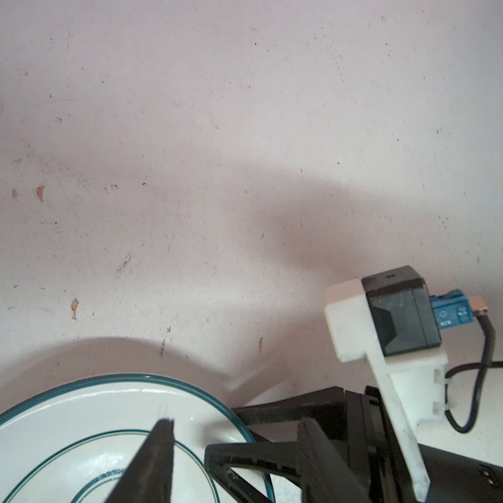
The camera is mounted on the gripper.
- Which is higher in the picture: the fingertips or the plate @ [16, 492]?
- In the picture, the fingertips appear higher than the plate @ [16, 492].
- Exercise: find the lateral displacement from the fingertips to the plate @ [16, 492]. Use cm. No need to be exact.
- Best guess: 11 cm to the left.
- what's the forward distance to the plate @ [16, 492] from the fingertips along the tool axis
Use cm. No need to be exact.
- The plate @ [16, 492] is 4 cm ahead.
